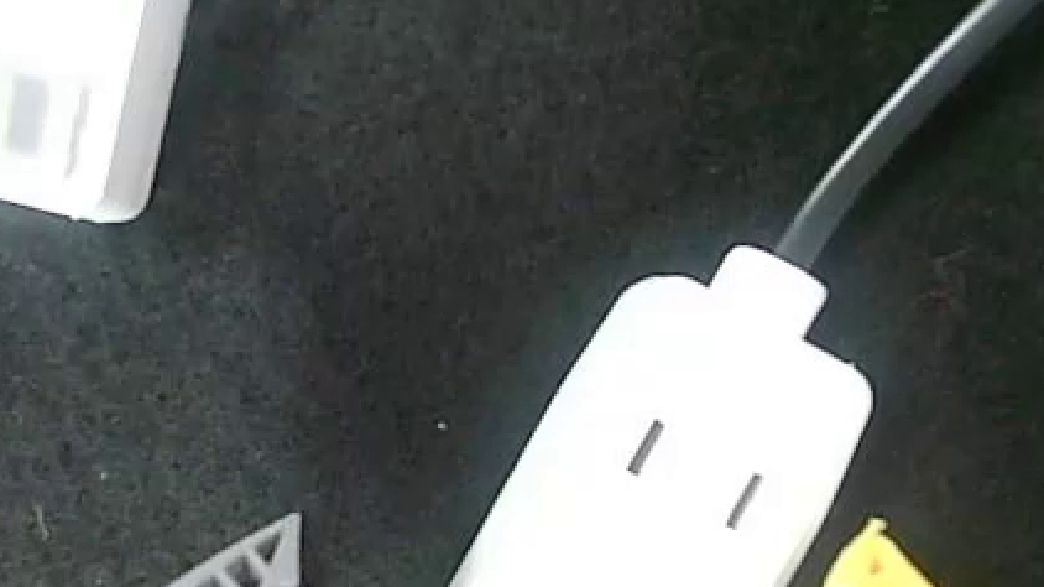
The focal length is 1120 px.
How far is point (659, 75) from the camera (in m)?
0.136
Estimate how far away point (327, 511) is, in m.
0.143
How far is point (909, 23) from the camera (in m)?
0.134
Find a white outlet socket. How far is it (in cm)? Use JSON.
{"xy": [656, 528], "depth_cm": 11.8}
